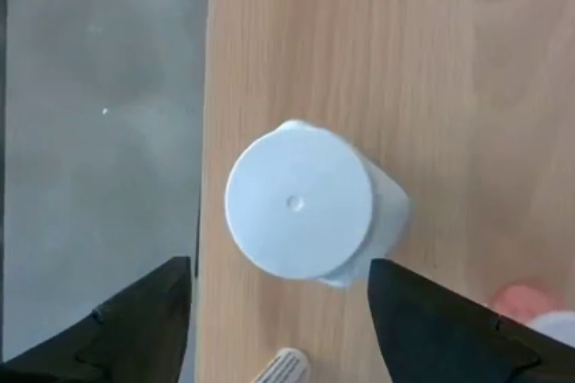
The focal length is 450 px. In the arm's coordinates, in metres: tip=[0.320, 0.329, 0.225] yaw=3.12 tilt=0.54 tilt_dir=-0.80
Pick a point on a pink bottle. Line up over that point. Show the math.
Pink bottle: pixel (520, 301)
Where the gripper would land: (292, 279)
Gap right in the picture ≈ 0.061 m
Gap up in the picture ≈ -0.017 m
Picture right, in the arm's axes = (cos(yaw), sin(yaw)) = (cos(3.12), sin(3.12)) = (-1.000, 0.022)
Picture up, in the arm's axes = (-sin(yaw), cos(yaw)) = (-0.022, -1.000)
Move = gap right × picture right + gap up × picture up = 0.061 × (-1.000, 0.022) + (-0.017) × (-0.022, -1.000) = (-0.061, 0.018) m
Goal = tip + move = (0.320, 0.329) + (-0.061, 0.018) = (0.259, 0.347) m
Distance to move = √((-0.061)² + 0.018²) = 0.064 m
Lined up before the move (within 0.02 m)? 0.064 ≥ 0.02, so no
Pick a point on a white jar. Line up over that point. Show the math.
White jar: pixel (303, 220)
Where the gripper would land: (292, 279)
Gap right in the picture ≈ 0.003 m
Gap up in the picture ≈ 0.015 m
Picture right, in the arm's axes = (cos(yaw), sin(yaw)) = (cos(3.12), sin(3.12)) = (-1.000, 0.022)
Picture up, in the arm's axes = (-sin(yaw), cos(yaw)) = (-0.022, -1.000)
Move = gap right × picture right + gap up × picture up = 0.003 × (-1.000, 0.022) + 0.015 × (-0.022, -1.000) = (-0.003, -0.015) m
Goal = tip + move = (0.320, 0.329) + (-0.003, -0.015) = (0.317, 0.314) m
Distance to move = √((-0.003)² + (-0.015)²) = 0.015 m
Lined up before the move (within 0.02 m)? 0.015 < 0.02, so yes
